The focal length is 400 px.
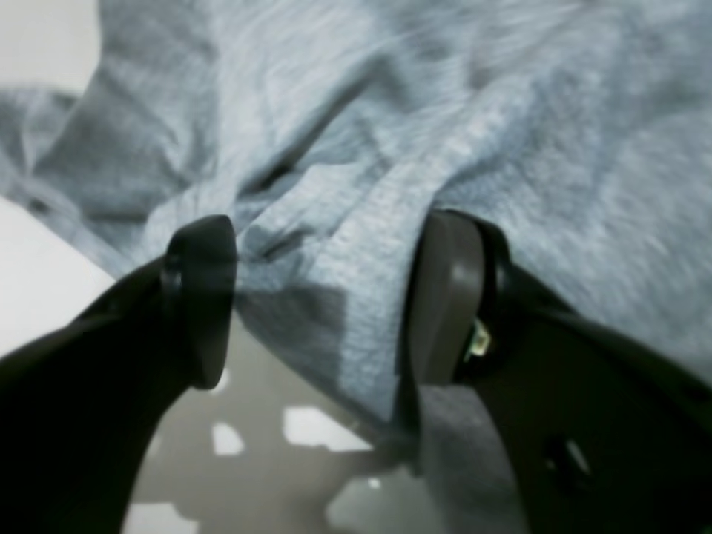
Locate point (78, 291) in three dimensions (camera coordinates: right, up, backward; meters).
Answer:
(-0.100, -0.009, -0.138)

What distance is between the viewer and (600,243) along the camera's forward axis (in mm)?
135

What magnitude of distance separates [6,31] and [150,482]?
18.8cm

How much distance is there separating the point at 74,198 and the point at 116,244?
0.81 inches

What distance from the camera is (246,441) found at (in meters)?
0.139

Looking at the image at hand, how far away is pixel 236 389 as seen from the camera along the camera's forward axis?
0.462 ft

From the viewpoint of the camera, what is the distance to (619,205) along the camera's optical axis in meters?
0.139

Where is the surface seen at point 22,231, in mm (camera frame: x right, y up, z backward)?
(-125, 13, -142)

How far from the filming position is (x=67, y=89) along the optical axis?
5.83 inches

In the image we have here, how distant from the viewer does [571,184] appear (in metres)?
0.138

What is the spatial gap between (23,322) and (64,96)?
85mm

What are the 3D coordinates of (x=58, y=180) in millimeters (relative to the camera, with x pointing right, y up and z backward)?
(-101, 29, -130)

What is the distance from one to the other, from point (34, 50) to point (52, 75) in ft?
0.049

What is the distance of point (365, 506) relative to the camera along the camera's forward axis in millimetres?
136

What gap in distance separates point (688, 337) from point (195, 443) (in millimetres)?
165

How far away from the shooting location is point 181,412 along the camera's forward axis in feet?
0.453

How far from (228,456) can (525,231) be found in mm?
126

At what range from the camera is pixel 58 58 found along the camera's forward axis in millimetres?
152
